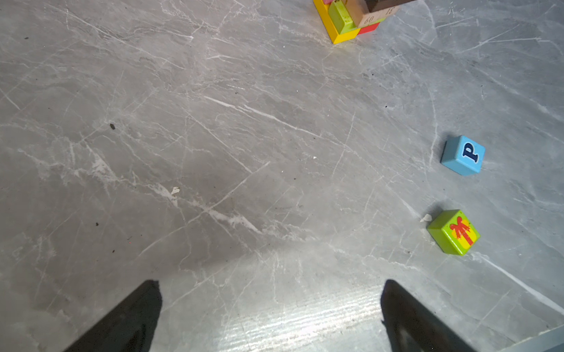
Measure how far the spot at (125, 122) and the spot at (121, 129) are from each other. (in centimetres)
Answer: 0.7 cm
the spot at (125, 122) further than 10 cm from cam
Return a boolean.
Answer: true
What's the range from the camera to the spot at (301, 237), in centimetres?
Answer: 21.8 cm
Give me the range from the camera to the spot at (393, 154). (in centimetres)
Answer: 24.9 cm
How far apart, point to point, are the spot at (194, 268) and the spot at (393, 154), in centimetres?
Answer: 22.1 cm
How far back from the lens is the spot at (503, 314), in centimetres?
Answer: 24.0 cm
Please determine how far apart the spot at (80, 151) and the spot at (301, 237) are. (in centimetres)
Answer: 21.4 cm
